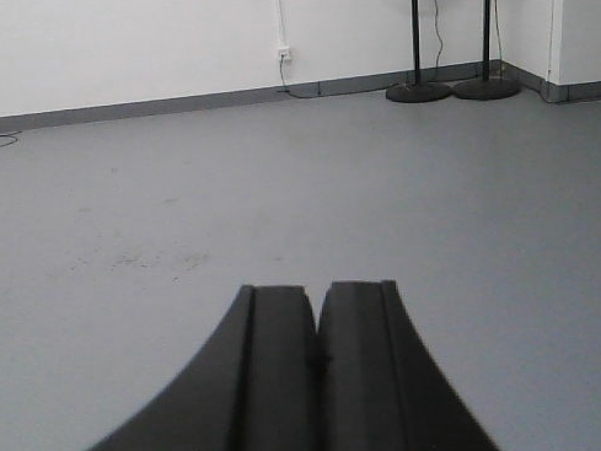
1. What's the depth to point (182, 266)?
Roughly 203.2 centimeters
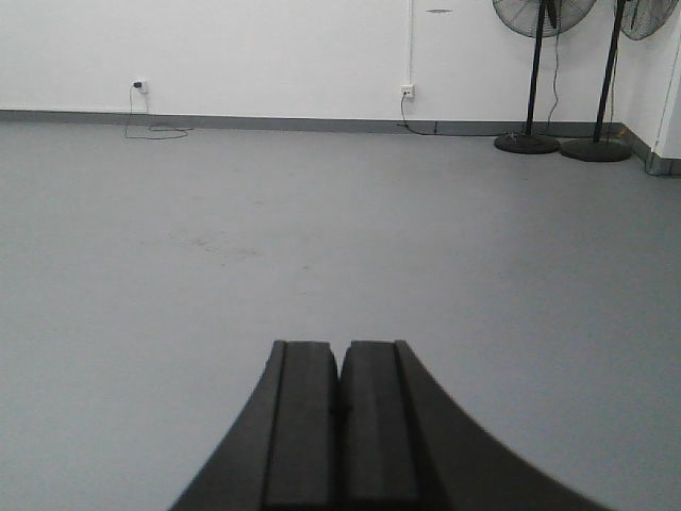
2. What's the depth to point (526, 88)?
Roughly 343.2 centimeters
